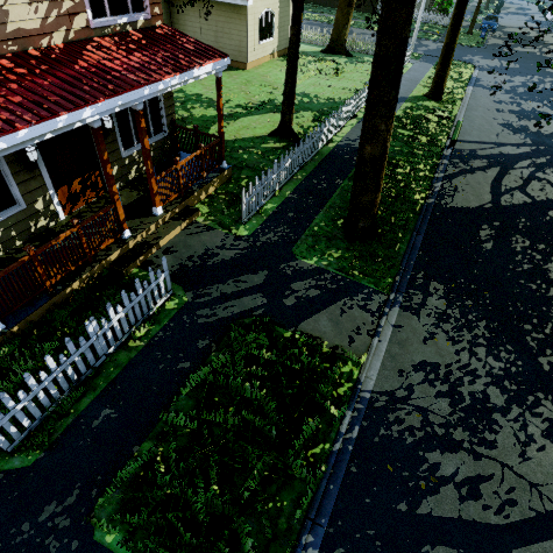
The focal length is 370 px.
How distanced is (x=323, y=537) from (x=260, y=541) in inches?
35.6

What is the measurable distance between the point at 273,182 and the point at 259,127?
4.51m

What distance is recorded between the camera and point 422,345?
310 inches

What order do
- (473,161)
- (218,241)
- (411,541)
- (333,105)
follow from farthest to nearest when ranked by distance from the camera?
(333,105) > (473,161) > (218,241) > (411,541)

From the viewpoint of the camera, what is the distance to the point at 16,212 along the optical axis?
844cm

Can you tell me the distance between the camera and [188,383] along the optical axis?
6608mm

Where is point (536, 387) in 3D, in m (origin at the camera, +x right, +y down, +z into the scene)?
(5.21, 2.22, 7.22)

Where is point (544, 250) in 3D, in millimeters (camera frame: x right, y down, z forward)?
(7892, -736, 10759)

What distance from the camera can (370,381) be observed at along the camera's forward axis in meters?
7.18

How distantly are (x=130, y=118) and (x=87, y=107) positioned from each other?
3.92 meters

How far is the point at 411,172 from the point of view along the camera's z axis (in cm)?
1396

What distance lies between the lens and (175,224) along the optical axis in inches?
394

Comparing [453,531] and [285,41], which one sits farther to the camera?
[285,41]

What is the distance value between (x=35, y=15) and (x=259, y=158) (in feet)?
24.1

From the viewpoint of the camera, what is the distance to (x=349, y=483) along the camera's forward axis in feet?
18.8

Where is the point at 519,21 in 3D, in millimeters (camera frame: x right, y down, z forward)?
(32002, -33341, 49312)

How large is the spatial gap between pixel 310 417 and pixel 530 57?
39297mm

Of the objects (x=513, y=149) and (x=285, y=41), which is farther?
(x=285, y=41)

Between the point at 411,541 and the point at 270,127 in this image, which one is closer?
the point at 411,541

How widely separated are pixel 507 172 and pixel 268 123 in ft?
32.4

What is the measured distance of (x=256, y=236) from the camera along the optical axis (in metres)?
10.3

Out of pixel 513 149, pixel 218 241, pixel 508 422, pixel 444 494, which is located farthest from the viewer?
pixel 513 149

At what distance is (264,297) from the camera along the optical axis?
8.55 m
